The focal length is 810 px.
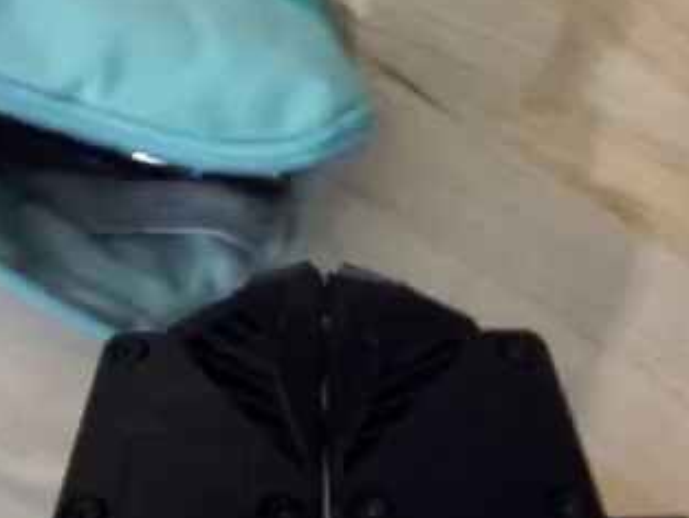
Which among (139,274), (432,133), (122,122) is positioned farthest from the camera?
(432,133)

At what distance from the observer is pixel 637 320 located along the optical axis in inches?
12.19

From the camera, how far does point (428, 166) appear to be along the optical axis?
0.924 feet

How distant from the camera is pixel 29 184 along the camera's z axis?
0.23 metres

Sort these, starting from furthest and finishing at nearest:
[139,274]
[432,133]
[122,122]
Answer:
1. [432,133]
2. [139,274]
3. [122,122]

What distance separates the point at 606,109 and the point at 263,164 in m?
0.13

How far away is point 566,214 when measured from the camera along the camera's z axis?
0.950 feet

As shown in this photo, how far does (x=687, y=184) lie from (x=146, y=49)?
0.19m

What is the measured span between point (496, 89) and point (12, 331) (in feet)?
0.68

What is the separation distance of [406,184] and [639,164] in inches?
3.16

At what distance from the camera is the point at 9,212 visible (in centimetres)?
22.3

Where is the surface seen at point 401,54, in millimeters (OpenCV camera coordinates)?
(19, -68, 263)

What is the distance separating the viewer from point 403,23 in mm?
259

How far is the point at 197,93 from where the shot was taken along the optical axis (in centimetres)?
18.9

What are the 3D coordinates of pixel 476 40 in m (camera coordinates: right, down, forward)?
(0.043, -0.071, 0.261)

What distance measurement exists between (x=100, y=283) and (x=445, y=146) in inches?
4.93

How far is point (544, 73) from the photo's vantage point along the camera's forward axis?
0.27 meters

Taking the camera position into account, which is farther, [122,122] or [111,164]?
[111,164]

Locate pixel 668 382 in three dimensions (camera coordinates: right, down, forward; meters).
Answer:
(0.127, 0.048, 0.322)

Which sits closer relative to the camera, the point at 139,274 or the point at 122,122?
the point at 122,122

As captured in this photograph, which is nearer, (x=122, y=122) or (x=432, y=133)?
(x=122, y=122)

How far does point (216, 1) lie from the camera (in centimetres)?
20.2

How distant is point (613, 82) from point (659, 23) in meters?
0.02
